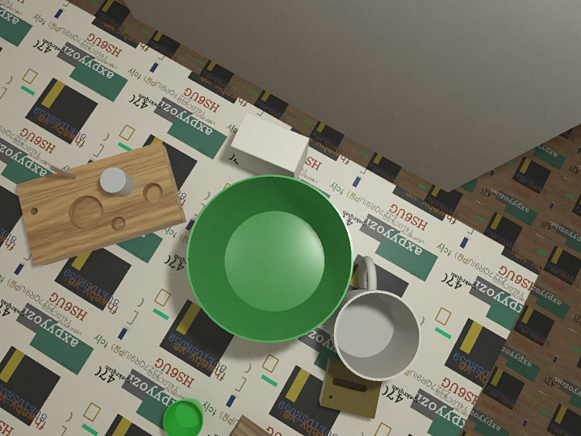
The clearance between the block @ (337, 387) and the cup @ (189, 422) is 14.1 centimeters.
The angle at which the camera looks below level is 82 deg.
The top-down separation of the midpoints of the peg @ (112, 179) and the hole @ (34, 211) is 11.7 centimeters.
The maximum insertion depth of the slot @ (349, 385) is 1.4 centimeters.
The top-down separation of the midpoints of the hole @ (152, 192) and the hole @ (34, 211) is 15.3 centimeters.
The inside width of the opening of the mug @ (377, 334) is 8.8 centimeters.
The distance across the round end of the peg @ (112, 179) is 3.2 centimeters.
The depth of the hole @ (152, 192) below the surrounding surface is 1.6 centimeters.
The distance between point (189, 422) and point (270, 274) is 20.9 centimeters.
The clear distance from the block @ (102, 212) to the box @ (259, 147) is 9.0 centimeters.
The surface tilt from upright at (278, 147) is 90 deg.
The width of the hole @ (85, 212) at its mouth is 4.5 centimeters.
